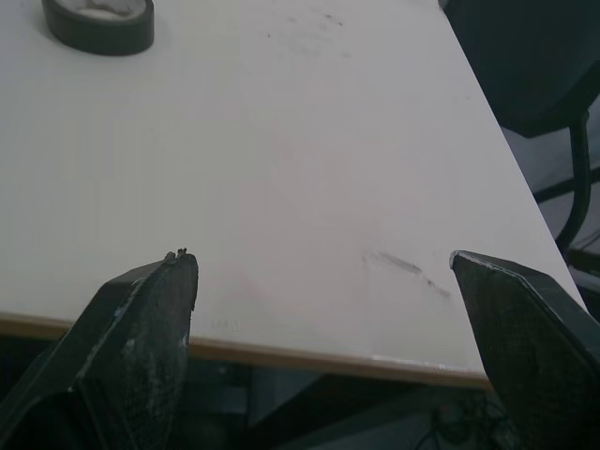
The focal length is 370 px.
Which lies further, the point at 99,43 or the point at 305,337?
the point at 99,43

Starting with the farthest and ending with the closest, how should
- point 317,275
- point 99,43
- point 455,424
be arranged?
point 455,424 > point 99,43 > point 317,275

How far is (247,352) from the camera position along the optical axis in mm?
135

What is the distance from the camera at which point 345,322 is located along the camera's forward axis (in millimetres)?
155

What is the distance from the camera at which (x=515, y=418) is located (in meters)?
0.074

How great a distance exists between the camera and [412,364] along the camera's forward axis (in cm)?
15.1

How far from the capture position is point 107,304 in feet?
0.217

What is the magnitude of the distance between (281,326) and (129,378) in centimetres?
8.7

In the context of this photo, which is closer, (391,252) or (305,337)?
(305,337)

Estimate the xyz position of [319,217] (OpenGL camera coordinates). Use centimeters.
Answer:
(1.0, 0.3, -18.5)

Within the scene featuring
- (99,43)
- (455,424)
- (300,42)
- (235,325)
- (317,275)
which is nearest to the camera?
(235,325)

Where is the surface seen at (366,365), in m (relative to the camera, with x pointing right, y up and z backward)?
(0.027, -0.057, -0.147)

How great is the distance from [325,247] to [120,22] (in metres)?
0.170

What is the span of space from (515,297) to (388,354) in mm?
88

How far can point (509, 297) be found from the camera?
0.076 meters

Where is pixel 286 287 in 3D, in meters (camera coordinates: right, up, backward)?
(-0.006, -0.027, -0.156)

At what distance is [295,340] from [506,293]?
0.085m

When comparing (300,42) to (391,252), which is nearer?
(391,252)

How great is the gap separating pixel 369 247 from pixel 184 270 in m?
0.112

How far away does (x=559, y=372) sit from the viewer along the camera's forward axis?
6.2cm

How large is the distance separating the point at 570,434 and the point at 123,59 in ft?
0.847

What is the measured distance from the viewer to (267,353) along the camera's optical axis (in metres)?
0.136

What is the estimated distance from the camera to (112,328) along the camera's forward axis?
0.200 feet
